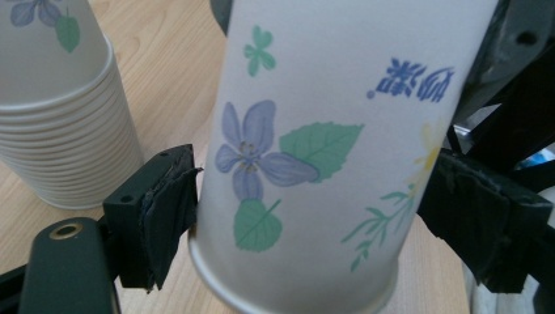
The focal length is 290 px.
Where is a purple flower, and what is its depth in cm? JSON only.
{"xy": [288, 172], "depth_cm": 5.7}
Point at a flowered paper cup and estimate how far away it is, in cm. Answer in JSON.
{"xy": [346, 69], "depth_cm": 5.0}
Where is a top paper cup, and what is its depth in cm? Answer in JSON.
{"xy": [54, 54], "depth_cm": 11.4}
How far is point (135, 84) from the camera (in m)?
0.267
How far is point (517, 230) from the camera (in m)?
0.063
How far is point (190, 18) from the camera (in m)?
0.349
